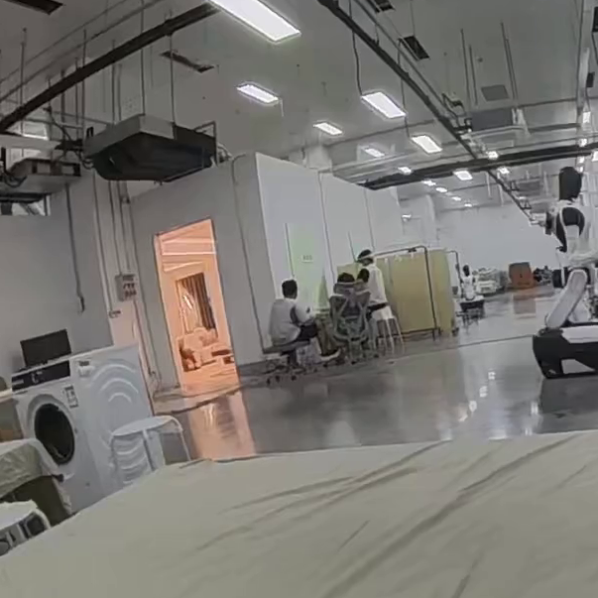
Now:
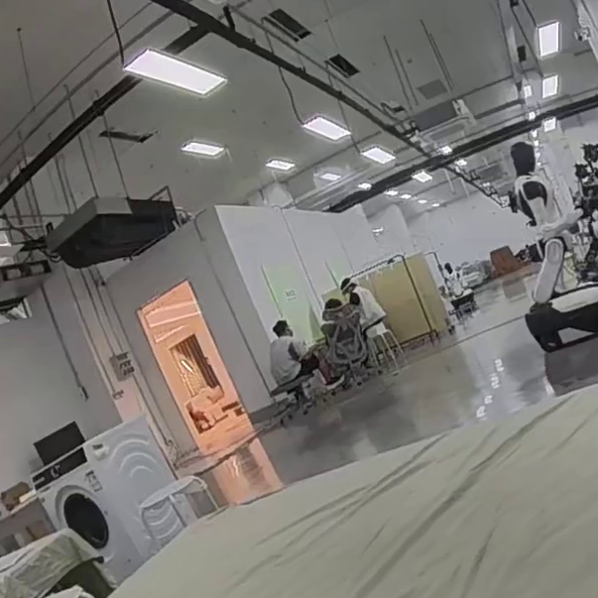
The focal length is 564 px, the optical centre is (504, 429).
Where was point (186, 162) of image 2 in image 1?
[239, 102]
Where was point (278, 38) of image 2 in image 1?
[360, 4]
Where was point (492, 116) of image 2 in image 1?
[545, 133]
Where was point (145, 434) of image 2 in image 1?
[132, 362]
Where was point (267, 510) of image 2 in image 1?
[242, 475]
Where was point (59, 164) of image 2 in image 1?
[116, 72]
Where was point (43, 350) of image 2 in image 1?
[52, 251]
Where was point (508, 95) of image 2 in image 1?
[566, 116]
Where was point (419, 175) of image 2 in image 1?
[461, 172]
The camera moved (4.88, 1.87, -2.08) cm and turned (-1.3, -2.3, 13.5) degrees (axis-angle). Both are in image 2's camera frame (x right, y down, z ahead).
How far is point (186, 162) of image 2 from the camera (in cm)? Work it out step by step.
In image 1: (239, 102)
Lens distortion: too large to triangulate
Depth by eye: about 791.9 cm
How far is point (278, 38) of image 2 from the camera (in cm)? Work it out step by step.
In image 1: (360, 4)
Lens distortion: too large to triangulate
Depth by eye: about 642.9 cm
